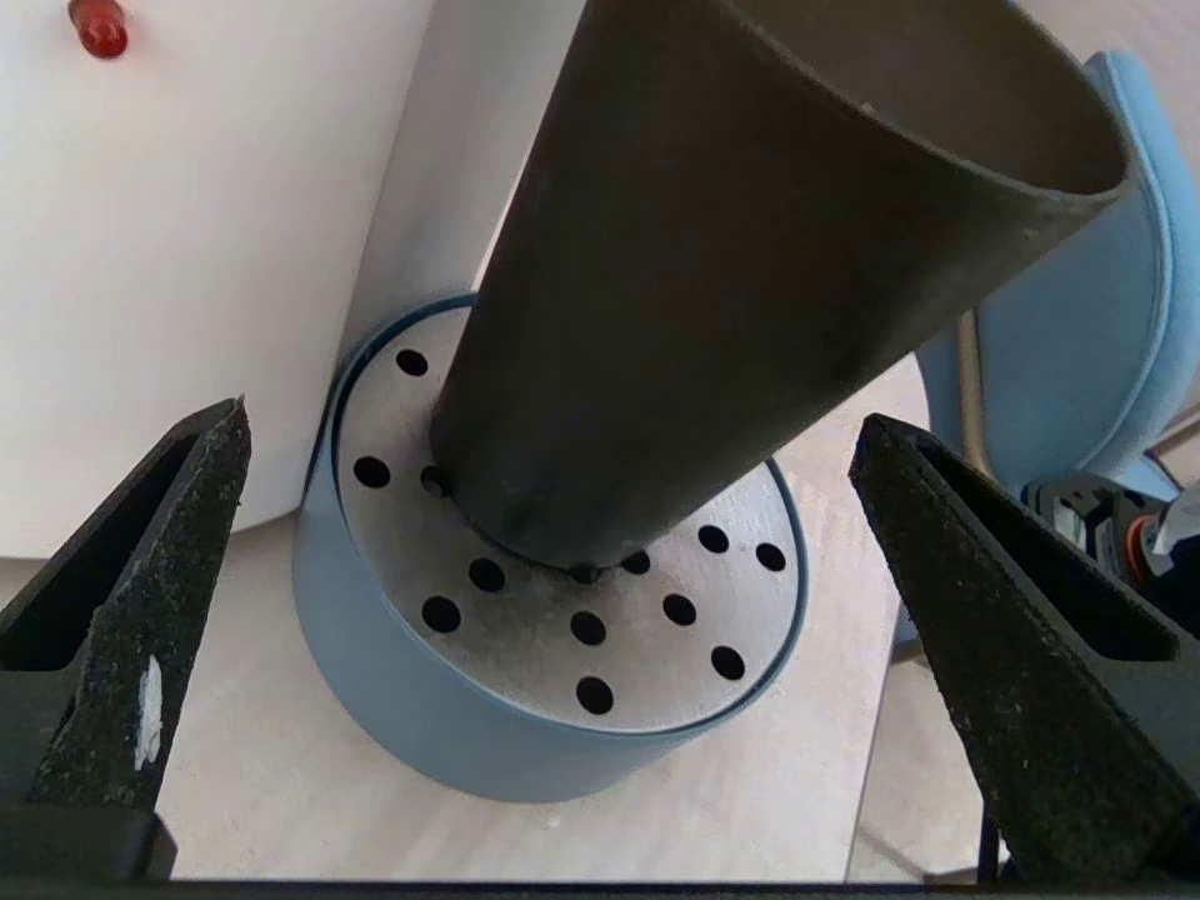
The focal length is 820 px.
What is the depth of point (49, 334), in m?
0.123
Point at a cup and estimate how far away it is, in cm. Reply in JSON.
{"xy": [743, 276], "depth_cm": 10.4}
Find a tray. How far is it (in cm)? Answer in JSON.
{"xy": [430, 699], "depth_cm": 16.4}
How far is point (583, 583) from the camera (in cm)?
17.8
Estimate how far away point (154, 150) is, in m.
0.102
